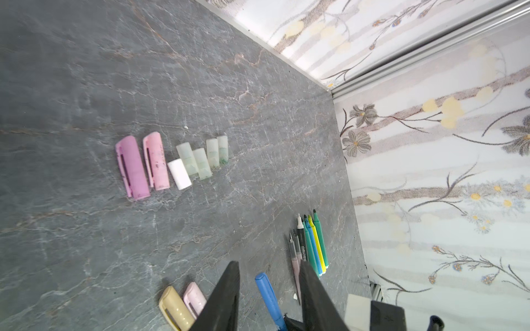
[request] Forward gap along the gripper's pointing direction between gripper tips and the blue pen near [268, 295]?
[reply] ~2.5 in
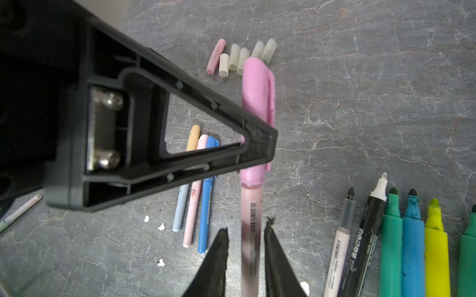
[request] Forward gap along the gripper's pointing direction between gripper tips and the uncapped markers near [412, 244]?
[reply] ~1.2 in
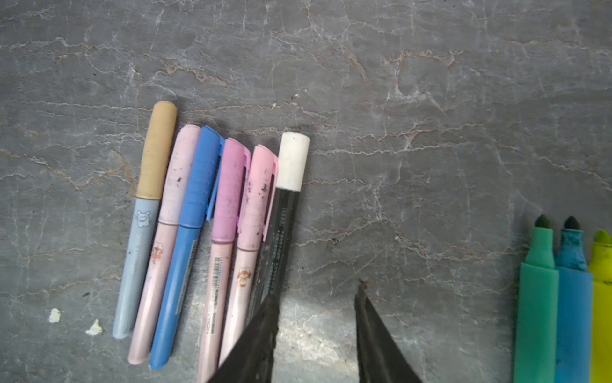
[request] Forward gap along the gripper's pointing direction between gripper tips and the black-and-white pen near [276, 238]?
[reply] ~1.3 in
